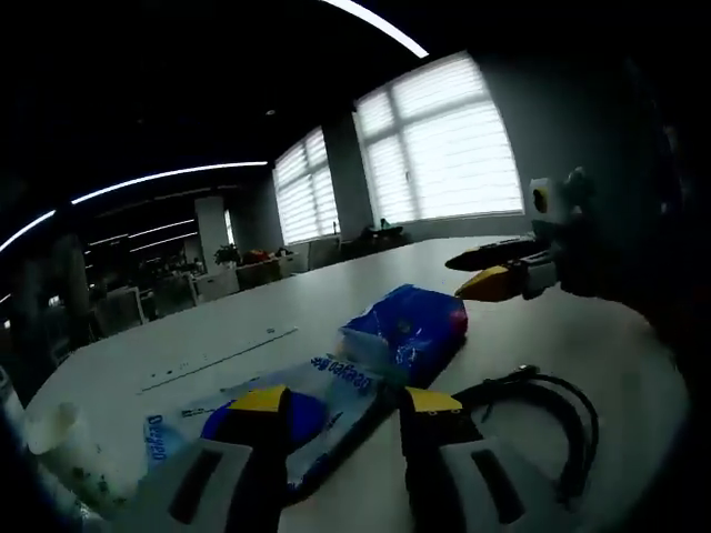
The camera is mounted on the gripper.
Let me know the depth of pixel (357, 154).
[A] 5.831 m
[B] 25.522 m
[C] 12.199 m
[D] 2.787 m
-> [D] 2.787 m
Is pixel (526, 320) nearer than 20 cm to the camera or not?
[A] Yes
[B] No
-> [B] No
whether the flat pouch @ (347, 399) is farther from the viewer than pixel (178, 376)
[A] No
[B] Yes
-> [A] No
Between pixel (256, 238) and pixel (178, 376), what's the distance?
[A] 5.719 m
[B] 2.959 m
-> [A] 5.719 m
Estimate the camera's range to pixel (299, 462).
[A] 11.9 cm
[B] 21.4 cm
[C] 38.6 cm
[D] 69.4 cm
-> [A] 11.9 cm
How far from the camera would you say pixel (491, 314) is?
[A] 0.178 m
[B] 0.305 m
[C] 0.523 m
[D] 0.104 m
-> [B] 0.305 m
